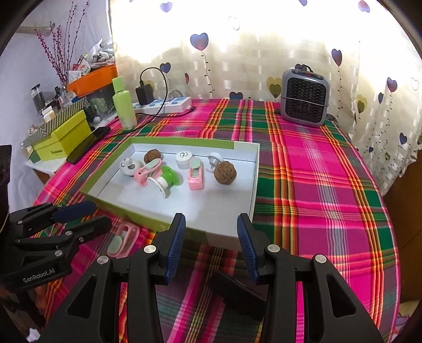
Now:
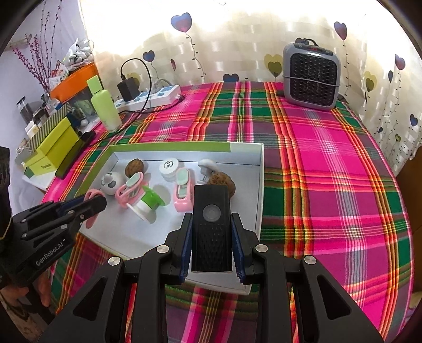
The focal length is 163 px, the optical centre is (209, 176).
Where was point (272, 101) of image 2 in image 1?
[269, 117]
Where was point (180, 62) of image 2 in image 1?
[193, 77]
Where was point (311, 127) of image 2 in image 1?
[301, 139]
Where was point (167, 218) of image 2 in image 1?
[179, 195]
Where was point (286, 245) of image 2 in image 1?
[276, 217]
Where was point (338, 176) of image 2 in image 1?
[319, 174]
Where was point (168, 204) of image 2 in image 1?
[181, 185]
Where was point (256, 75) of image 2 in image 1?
[258, 95]
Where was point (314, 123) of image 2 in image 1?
[303, 136]
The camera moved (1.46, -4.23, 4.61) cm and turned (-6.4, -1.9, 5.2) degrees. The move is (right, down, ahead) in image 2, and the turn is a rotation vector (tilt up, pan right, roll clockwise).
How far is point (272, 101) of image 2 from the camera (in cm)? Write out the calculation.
Match in image 1: (269, 117)
Lens distortion: too large to triangulate
Depth by eye ~ 29.6 cm
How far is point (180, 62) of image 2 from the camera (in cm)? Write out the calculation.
Match in image 1: (193, 77)
Lens distortion: too large to triangulate
Depth by eye ~ 40.2 cm
